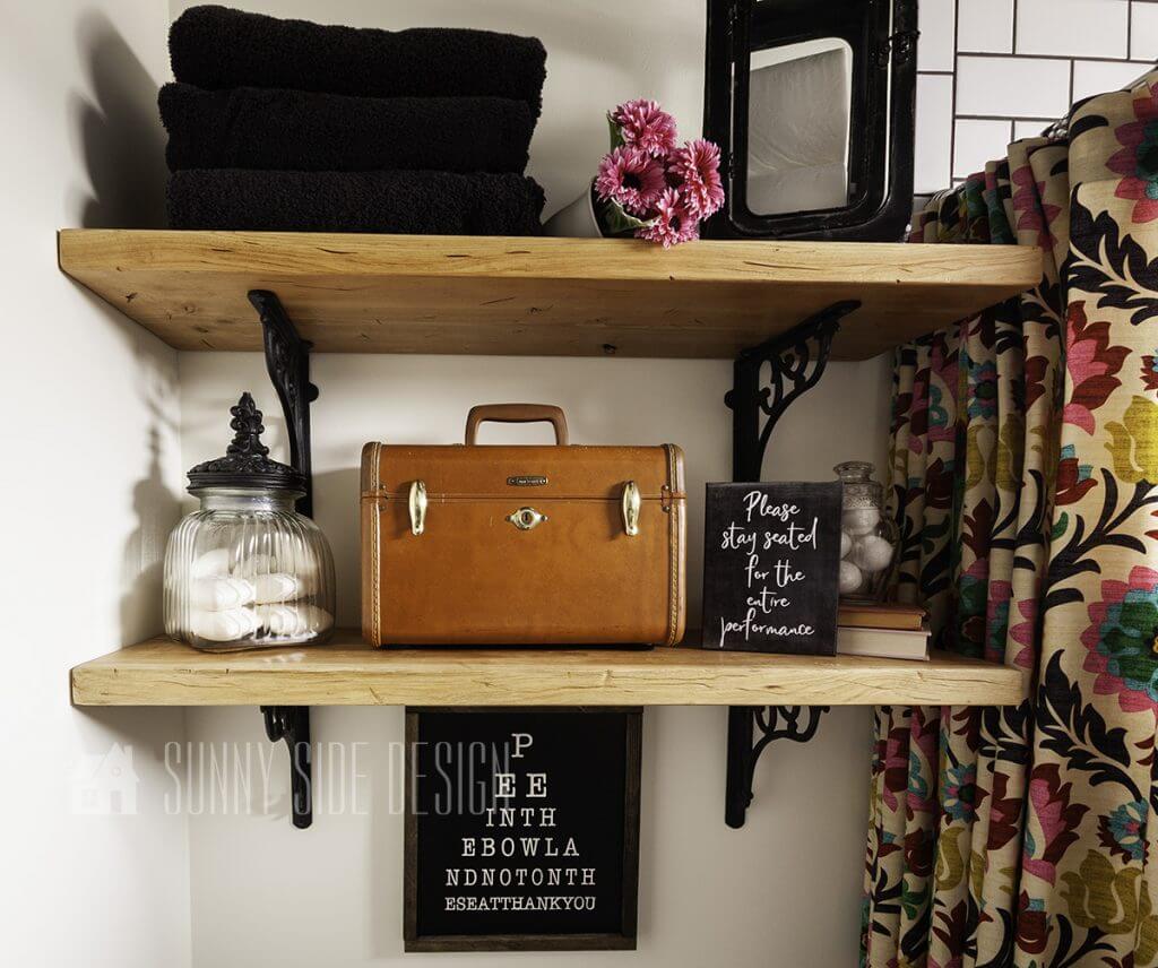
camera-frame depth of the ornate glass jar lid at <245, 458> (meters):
0.869
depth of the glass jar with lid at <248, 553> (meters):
0.856
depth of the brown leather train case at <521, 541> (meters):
0.843
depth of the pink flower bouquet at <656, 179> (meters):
0.793
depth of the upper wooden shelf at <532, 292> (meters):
0.841
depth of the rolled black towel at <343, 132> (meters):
0.835
